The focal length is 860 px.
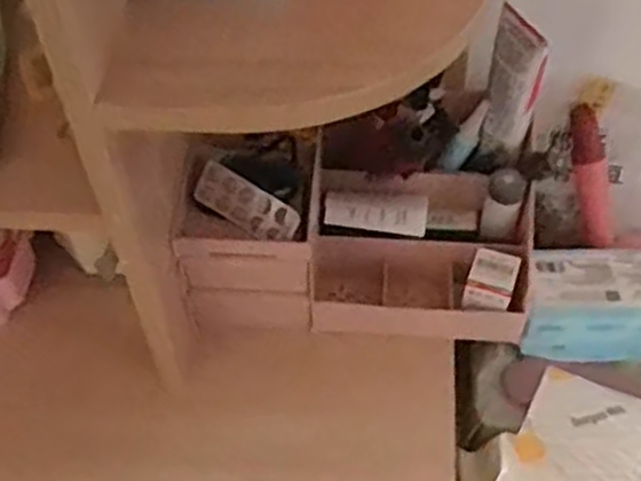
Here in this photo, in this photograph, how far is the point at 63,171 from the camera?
613 millimetres

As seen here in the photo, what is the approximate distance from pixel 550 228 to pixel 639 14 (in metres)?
0.21

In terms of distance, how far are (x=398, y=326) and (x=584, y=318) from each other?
161mm

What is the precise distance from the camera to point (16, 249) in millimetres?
736

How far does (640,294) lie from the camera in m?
0.75

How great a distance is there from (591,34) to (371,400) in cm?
37.7

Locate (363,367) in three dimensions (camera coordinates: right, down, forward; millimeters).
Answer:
(36, 107, 723)

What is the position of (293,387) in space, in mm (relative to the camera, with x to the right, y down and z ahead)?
(-23, 125, 723)

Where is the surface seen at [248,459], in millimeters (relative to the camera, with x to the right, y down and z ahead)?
(-58, 179, 694)

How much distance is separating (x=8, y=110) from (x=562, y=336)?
48.4 centimetres

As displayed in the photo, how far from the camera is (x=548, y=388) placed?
0.72 meters

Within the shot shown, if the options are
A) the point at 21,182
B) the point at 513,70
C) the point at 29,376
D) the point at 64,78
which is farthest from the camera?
the point at 29,376

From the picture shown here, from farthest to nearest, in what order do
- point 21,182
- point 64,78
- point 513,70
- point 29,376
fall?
1. point 29,376
2. point 513,70
3. point 21,182
4. point 64,78

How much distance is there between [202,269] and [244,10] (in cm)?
22.8

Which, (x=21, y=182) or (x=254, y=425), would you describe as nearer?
(x=21, y=182)

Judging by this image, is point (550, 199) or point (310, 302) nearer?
point (310, 302)

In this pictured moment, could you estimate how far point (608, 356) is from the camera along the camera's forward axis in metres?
0.74

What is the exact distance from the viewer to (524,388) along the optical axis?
0.73 meters

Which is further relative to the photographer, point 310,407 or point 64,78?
point 310,407

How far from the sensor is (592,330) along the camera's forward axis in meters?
0.74

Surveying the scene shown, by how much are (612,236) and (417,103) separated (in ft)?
0.87

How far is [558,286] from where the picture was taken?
0.77 metres

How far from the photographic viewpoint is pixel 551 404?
709mm
